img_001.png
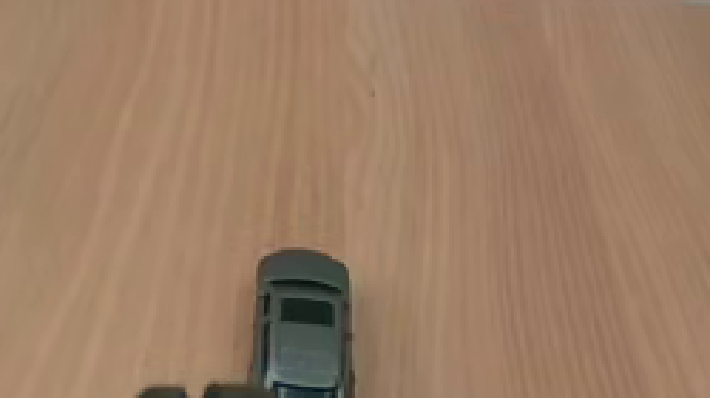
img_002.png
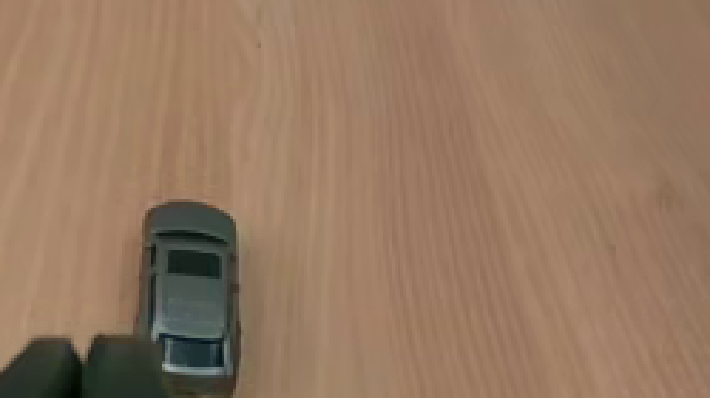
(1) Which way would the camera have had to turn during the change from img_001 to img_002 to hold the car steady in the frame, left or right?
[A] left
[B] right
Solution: [A]
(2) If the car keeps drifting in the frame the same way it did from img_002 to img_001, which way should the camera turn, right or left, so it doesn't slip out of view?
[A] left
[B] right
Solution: [B]
